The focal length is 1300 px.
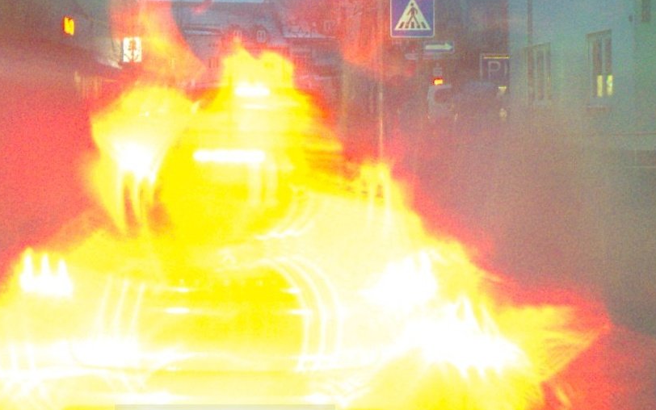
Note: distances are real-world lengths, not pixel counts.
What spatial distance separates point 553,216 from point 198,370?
11.7 m

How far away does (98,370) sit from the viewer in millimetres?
4337

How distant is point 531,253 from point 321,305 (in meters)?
8.36

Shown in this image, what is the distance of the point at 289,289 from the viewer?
429 centimetres

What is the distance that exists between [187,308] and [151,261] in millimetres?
195

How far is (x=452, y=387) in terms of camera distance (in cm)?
441

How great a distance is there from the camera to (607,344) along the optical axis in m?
8.06

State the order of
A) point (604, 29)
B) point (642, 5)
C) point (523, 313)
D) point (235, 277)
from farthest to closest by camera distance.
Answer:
1. point (604, 29)
2. point (642, 5)
3. point (523, 313)
4. point (235, 277)

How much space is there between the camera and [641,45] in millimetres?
21415

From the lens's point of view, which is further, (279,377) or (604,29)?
(604,29)

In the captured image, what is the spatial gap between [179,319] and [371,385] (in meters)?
0.65

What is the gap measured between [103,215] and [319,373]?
0.89m

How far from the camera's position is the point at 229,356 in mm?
4273

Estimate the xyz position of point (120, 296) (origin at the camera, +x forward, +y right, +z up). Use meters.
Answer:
(4.26, -0.68, -0.28)

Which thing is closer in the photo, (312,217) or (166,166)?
(312,217)

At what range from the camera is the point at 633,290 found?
9986 millimetres

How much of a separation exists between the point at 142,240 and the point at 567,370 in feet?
12.2

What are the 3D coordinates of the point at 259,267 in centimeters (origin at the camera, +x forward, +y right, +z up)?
(429, -22, -20)

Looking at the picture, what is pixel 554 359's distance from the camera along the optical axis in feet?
25.3

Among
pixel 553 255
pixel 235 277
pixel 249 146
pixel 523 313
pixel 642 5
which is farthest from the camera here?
pixel 642 5

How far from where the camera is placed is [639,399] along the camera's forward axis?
22.0 ft

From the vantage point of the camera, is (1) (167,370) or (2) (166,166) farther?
(2) (166,166)

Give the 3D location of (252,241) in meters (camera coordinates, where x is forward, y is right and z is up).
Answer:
(4.26, -0.25, -0.11)
